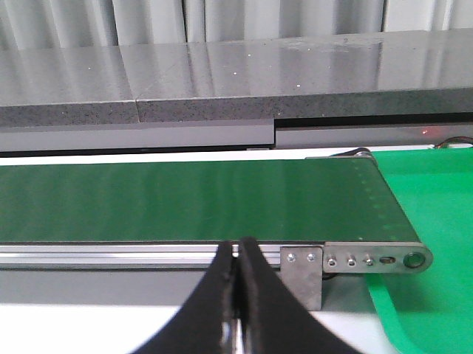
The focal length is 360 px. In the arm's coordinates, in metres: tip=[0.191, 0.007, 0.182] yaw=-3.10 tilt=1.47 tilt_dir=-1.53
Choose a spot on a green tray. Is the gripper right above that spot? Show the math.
Green tray: at (436, 222)
Where the gripper would land: below the picture
Offset right in the picture ≈ 0.211 m
Offset up in the picture ≈ 0.253 m
Picture right, in the arm's axes = (cos(yaw), sin(yaw)) = (cos(-3.10), sin(-3.10)) = (-0.999, -0.042)
Picture up, in the arm's axes = (-sin(yaw), cos(yaw)) = (0.042, -0.999)
Move = offset right * picture right + offset up * picture up = 0.211 * (-0.999, -0.042) + 0.253 * (0.042, -0.999) = (-0.200, -0.262) m
New position = tip + move = (0.191, 0.007) + (-0.200, -0.262) = (-0.009, -0.255) m
Length of the move = sqrt((-0.200)^2 + (-0.262)^2) = 0.330 m
Lined up (within 0.02 m)? 0.330 >= 0.02, so no
